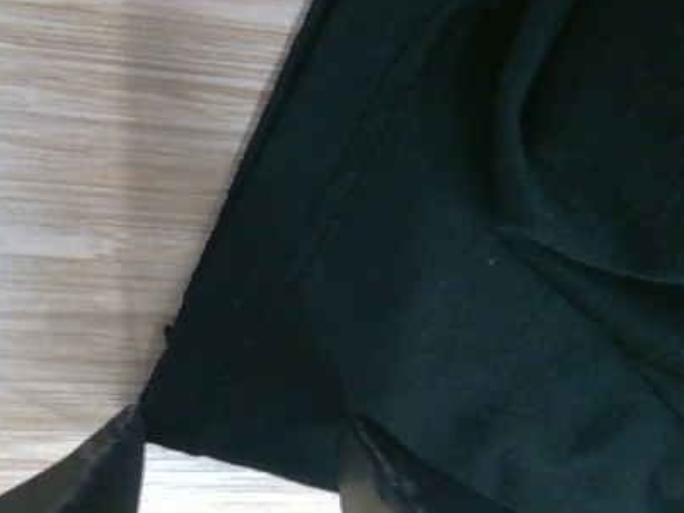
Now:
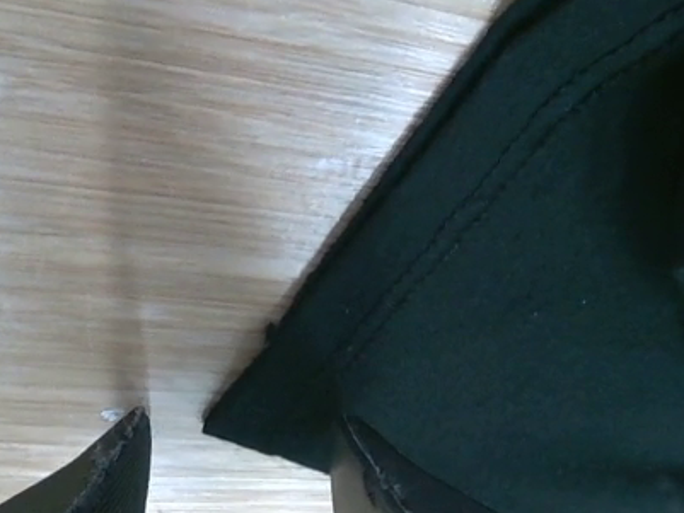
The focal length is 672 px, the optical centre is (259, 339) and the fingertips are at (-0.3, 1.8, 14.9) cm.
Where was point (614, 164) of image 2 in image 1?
[451, 121]
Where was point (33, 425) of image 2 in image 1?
out of view
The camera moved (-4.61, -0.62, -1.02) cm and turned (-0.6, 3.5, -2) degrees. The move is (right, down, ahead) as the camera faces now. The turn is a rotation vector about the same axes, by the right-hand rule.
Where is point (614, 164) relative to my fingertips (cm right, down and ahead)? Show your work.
In image 1: (451, 121)
Lens distortion: small
Corrected for the turn = (451, 121) rotated by (0.6, -3.5, 2) degrees = (415, 123)
Shift in x = 415 - 614 = -199 px
Pixels from centre = 415 - 259 = 156 px
Depth = (focal length * move right - pixels from centre * move ahead) / shift = (672 * (-4.61) - 156 * (-1.02)) / (-199) = (-3097.92 - (-159.12)) / (-199) = -2938.8 / (-199) = 14.8 cm
Right of the camera = (x - centre x) * depth / focal length = (614 - 259) * 14.8 / 672 = 7.8 cm
Down from the camera = (y - centre y) * depth / focal length = (164 - 339) * 14.8 / 672 = -3.9 cm
From the fingertips = (right, down, depth) - fingertips = (7.8, -3.9, 14.8) - (-0.3, 1.8, 14.9) = (8.1, -5.7, -0.1) cm
If I closed now, would that point be between the fingertips? no
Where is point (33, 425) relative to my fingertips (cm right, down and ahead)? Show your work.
In image 1: out of view, so can't triangulate
Estimated depth ≈ 14.8 cm
Right of the camera = (x - centre x) * depth / focal length = (33 - 259) * 14.8 / 672 = -5.0 cm
Down from the camera = (y - centre y) * depth / focal length = (425 - 339) * 14.8 / 672 = 1.9 cm
From the fingertips = (right, down, depth) - fingertips = (-5.0, 1.9, 14.8) - (-0.3, 1.8, 14.9) = (-4.7, 0.1, -0.1) cm
If I closed now, would that point be between the fingertips? maybe
